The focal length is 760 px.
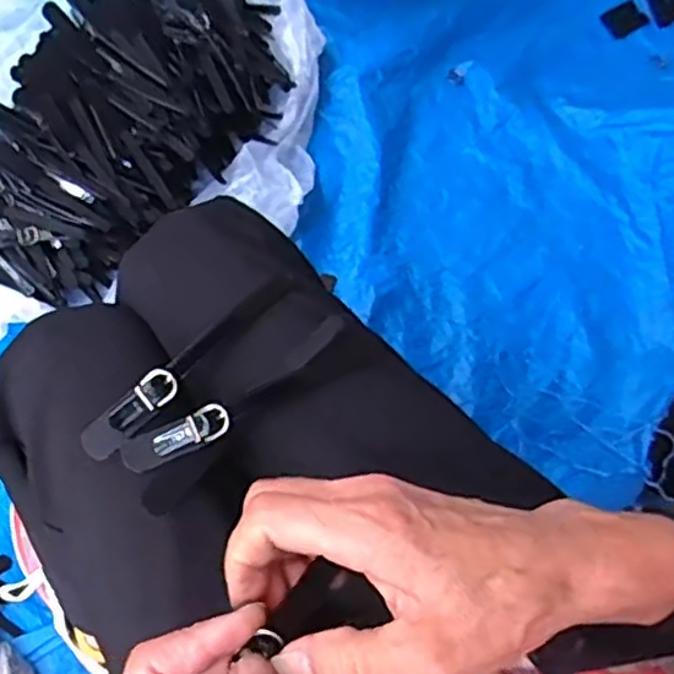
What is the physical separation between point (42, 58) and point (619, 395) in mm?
686

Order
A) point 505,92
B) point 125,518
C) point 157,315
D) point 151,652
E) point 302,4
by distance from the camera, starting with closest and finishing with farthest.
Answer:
1. point 151,652
2. point 125,518
3. point 157,315
4. point 302,4
5. point 505,92

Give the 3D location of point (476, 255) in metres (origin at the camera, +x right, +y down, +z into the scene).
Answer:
(0.149, -0.086, 0.902)

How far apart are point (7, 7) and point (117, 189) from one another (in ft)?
0.938

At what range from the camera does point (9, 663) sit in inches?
27.20

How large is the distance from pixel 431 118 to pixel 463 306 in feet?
0.760

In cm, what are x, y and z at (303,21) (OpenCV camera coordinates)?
(-4.3, -33.8, 87.3)

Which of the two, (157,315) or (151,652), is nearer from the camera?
(151,652)

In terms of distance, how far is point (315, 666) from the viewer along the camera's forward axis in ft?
0.818

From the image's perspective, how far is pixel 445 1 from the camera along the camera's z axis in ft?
3.224

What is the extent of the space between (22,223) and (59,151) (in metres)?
0.084

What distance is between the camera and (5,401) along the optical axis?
40.3cm

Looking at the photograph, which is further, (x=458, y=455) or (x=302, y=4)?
(x=302, y=4)

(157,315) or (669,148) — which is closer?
(157,315)

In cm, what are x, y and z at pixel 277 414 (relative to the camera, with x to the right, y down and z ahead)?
(-3.3, 4.2, 40.2)

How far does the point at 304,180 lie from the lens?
86.5 cm

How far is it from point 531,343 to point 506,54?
0.352m

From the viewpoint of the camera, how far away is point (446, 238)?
90.2 cm

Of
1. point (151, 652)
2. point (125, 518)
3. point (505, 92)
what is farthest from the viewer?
point (505, 92)

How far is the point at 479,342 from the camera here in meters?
0.868

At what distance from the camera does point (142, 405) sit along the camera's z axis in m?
0.381

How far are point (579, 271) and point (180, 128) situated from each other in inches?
18.28

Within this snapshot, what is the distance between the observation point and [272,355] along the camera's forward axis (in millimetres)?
410
